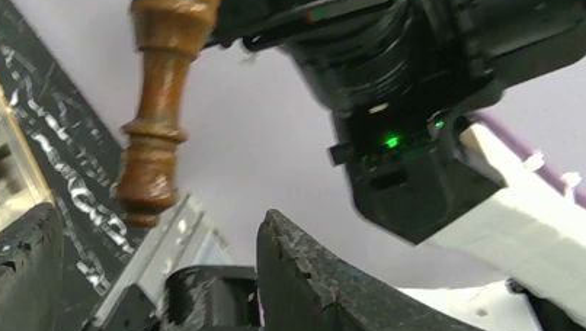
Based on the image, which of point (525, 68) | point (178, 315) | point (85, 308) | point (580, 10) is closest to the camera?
point (580, 10)

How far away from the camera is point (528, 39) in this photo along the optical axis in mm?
274

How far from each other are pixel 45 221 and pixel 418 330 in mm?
78

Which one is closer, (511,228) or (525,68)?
(525,68)

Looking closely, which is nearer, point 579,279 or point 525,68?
point 525,68

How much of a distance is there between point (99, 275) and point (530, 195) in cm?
35.8

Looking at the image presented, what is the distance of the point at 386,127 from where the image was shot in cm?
31.4

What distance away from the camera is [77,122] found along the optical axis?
0.625m

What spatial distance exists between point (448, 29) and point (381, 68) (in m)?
0.034

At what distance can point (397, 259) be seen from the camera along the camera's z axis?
76.0cm

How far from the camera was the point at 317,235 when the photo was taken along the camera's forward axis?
2.499 ft

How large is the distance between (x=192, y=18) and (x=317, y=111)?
1.867ft

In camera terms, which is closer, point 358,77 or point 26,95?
point 358,77

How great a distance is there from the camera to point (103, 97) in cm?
68.4

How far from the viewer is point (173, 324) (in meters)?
0.431

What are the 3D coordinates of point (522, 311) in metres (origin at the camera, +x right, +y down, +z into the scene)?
(0.145, 0.095, 0.447)

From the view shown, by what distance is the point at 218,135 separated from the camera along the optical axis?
708 mm

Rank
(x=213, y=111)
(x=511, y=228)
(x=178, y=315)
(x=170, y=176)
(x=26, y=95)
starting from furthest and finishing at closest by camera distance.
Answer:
(x=213, y=111) > (x=26, y=95) > (x=178, y=315) > (x=511, y=228) > (x=170, y=176)

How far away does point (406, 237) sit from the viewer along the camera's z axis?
34.2cm

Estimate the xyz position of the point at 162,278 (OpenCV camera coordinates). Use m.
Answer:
(-0.133, 0.115, 0.631)

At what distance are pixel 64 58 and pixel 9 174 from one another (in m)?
0.235

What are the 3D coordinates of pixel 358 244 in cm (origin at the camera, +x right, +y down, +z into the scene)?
(7.1, 9.1, 75.8)

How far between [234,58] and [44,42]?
20.6cm
